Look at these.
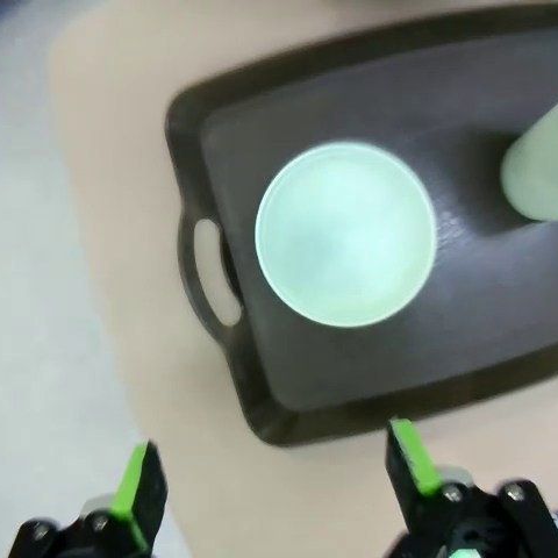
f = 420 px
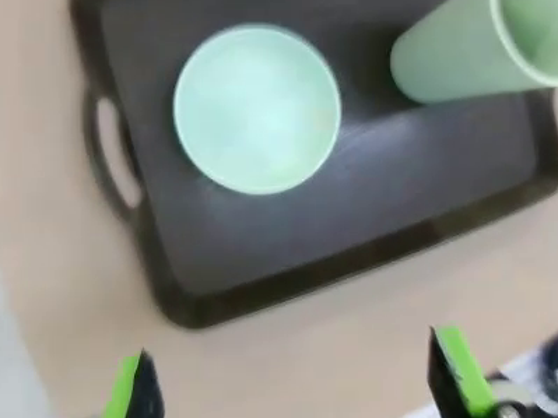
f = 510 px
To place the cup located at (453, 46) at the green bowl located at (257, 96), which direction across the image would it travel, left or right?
left
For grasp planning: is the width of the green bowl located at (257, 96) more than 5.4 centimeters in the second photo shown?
yes
